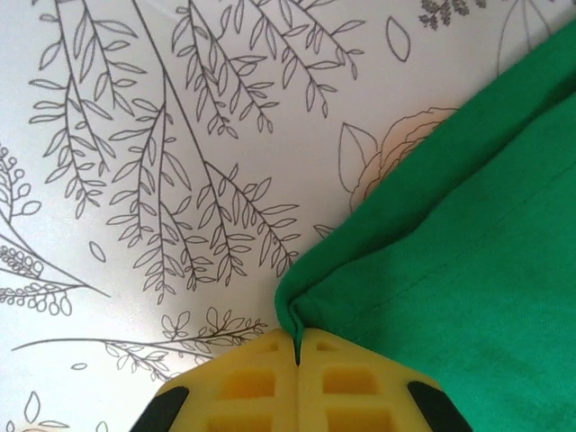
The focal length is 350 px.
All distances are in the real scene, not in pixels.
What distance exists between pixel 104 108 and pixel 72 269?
1.56 inches

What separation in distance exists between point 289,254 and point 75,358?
63 millimetres

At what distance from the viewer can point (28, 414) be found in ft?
0.312

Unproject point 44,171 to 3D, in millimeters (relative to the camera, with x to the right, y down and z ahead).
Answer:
(-55, -10, 78)

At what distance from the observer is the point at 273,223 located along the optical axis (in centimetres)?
8.5

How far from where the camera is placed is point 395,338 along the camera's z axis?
9.6cm

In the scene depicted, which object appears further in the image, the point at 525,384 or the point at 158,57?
the point at 525,384

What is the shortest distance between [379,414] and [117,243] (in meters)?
0.067

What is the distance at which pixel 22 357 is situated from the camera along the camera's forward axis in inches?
3.55

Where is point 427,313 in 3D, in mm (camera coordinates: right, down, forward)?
(36, 26, 93)

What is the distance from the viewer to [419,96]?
79 millimetres

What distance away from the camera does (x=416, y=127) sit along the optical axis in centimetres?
8.0

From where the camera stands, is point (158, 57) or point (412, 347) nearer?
point (158, 57)

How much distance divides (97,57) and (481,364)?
0.125m

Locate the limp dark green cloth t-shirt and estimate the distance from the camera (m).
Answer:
(449,252), 0.089 m

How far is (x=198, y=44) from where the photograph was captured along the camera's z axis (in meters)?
0.073

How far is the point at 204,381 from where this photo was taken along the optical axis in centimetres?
6.6

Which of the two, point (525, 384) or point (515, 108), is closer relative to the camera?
point (515, 108)
